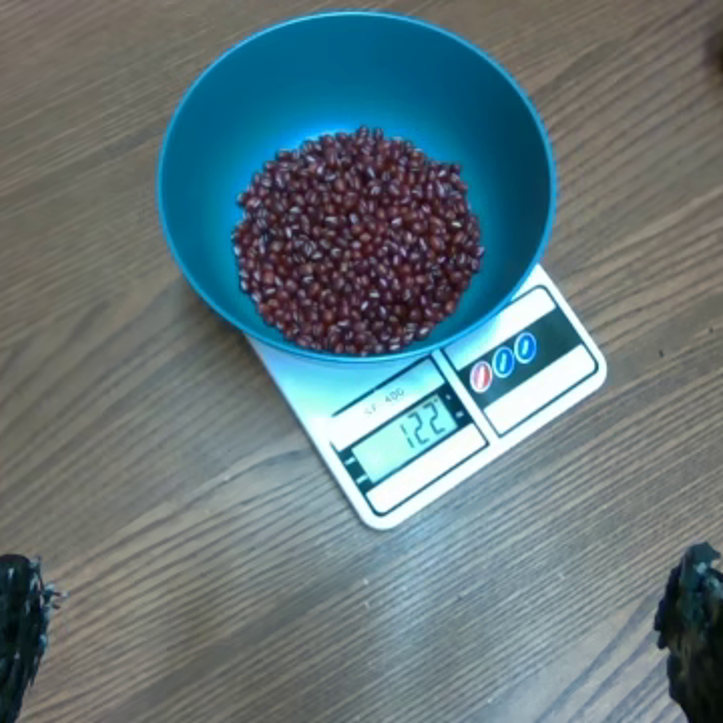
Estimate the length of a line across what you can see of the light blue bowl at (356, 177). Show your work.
True size: about 16.8 cm
Edge pixels: (157, 186), (555, 186)
Size in the image = 555 - 157 = 398 px
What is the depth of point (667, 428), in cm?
34.9
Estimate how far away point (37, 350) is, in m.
0.357
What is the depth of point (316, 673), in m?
0.313
